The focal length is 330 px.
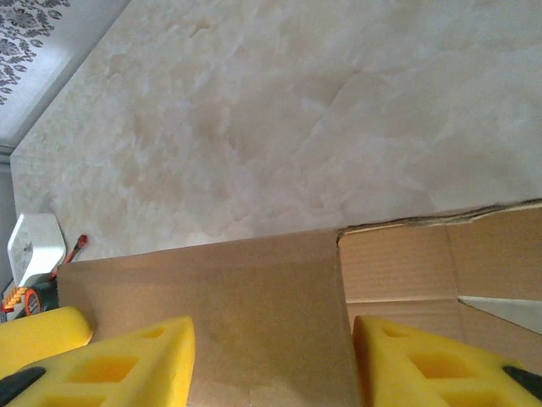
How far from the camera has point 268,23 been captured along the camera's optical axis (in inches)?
11.04

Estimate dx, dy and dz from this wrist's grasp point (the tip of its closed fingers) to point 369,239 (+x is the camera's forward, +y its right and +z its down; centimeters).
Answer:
(13.2, 6.6, -1.3)

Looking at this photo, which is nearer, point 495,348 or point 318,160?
point 495,348

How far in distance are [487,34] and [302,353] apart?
0.690ft

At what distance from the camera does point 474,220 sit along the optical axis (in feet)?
0.625

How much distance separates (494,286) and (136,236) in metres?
0.339

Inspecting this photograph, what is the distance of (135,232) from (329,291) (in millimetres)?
351

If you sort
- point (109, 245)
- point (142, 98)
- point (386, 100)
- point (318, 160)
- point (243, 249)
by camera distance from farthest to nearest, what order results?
point (109, 245) > point (142, 98) > point (318, 160) > point (386, 100) > point (243, 249)

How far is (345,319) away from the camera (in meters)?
0.073

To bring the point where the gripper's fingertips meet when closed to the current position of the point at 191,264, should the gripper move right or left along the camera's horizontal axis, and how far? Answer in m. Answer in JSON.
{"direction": "left", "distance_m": 0.025}

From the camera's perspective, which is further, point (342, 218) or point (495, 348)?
point (342, 218)

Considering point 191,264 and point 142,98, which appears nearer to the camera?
point 191,264

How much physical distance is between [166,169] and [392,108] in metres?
0.234

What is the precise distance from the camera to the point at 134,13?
1.305 ft

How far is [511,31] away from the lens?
0.183 metres

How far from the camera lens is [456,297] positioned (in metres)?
0.194

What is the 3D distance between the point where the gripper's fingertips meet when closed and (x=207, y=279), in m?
0.024

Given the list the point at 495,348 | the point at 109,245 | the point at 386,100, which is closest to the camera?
the point at 495,348

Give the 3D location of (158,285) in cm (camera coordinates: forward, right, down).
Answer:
(11.1, -3.7, 2.6)

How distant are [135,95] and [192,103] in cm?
10.3

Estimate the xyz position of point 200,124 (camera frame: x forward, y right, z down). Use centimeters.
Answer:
(32.4, -6.9, -8.1)

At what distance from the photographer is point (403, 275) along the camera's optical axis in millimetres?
212

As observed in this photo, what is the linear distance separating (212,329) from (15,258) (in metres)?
0.537

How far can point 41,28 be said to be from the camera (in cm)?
43.9

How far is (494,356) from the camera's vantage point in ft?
0.224

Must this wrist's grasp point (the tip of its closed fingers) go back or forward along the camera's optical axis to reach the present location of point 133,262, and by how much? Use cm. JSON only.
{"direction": "forward", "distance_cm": 2.7}

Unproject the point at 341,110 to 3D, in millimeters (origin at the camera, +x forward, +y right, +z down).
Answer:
(240, 51, -69)
